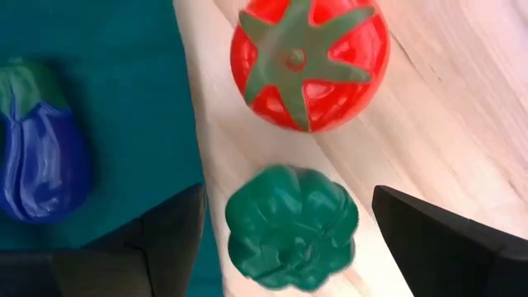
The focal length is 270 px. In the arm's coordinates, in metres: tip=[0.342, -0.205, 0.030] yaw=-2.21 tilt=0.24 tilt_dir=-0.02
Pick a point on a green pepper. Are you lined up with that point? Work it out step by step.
Green pepper: at (290, 227)
Going straight down, the gripper lands at: (287, 197)
Error right in the picture ≈ 0.003 m
Error up in the picture ≈ -0.004 m
Picture right, in the arm's axes = (cos(yaw), sin(yaw)) = (cos(-2.21), sin(-2.21)) = (-0.597, -0.803)
Picture up, in the arm's axes = (-sin(yaw), cos(yaw)) = (0.803, -0.597)
Move = error right · picture right + error up · picture up = 0.003 · (-0.597, -0.803) + (-0.004) · (0.803, -0.597) = (-0.005, 0.000) m
New position = tip + move = (0.342, -0.205) + (-0.005, 0.000) = (0.337, -0.205) m
Distance to move = √((-0.005)² + 0.000²) = 0.005 m
Lined up (within 0.02 m)? 0.005 < 0.02, so yes
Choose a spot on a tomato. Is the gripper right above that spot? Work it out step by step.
Tomato: at (307, 61)
Going straight down, the gripper lands at: (287, 197)
Error right in the picture ≈ 0.007 m
Error up in the picture ≈ 0.050 m
Picture right, in the arm's axes = (cos(yaw), sin(yaw)) = (cos(-2.21), sin(-2.21)) = (-0.597, -0.803)
Picture up, in the arm's axes = (-sin(yaw), cos(yaw)) = (0.803, -0.597)
Move = error right · picture right + error up · picture up = 0.007 · (-0.597, -0.803) + 0.050 · (0.803, -0.597) = (0.036, -0.035) m
New position = tip + move = (0.342, -0.205) + (0.036, -0.035) = (0.378, -0.240) m
Distance to move = √(0.036² + (-0.035)²) = 0.050 m
Lined up (within 0.02 m)? 0.050 ≥ 0.02, so no
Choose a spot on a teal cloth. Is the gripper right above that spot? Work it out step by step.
Teal cloth: at (100, 67)
Going straight down, the gripper lands at: (287, 197)
Error right in the picture ≈ -0.093 m
Error up in the picture ≈ 0.056 m
Picture right, in the arm's axes = (cos(yaw), sin(yaw)) = (cos(-2.21), sin(-2.21)) = (-0.597, -0.803)
Picture up, in the arm's axes = (-sin(yaw), cos(yaw)) = (0.803, -0.597)
Move = error right · picture right + error up · picture up = -0.093 · (-0.597, -0.803) + 0.056 · (0.803, -0.597) = (0.100, 0.041) m
New position = tip + move = (0.342, -0.205) + (0.100, 0.041) = (0.442, -0.164) m
Distance to move = √(0.100² + 0.041²) = 0.108 m
Lined up (within 0.02 m)? 0.108 ≥ 0.02, so no
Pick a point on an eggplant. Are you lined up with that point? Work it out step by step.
Eggplant: at (37, 157)
Going straight down, the gripper lands at: (287, 197)
Error right in the picture ≈ -0.112 m
Error up in the picture ≈ 0.014 m
Picture right, in the arm's axes = (cos(yaw), sin(yaw)) = (cos(-2.21), sin(-2.21)) = (-0.597, -0.803)
Picture up, in the arm's axes = (-sin(yaw), cos(yaw)) = (0.803, -0.597)
Move = error right · picture right + error up · picture up = -0.112 · (-0.597, -0.803) + 0.014 · (0.803, -0.597) = (0.078, 0.082) m
New position = tip + move = (0.342, -0.205) + (0.078, 0.082) = (0.420, -0.123) m
Distance to move = √(0.078² + 0.082²) = 0.113 m
Lined up (within 0.02 m)? 0.113 ≥ 0.02, so no
